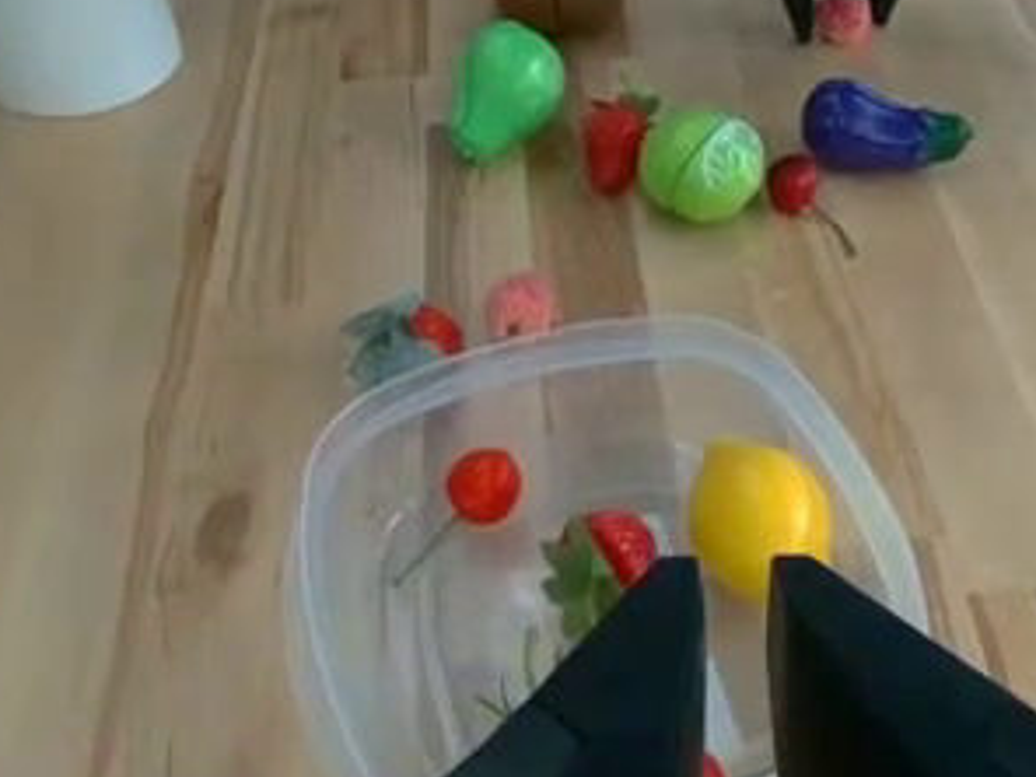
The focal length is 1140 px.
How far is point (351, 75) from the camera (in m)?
0.58
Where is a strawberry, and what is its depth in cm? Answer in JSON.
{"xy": [614, 127], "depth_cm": 49.1}
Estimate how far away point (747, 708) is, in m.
0.34
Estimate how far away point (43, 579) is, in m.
0.38
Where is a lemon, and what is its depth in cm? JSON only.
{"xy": [754, 495], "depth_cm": 35.0}
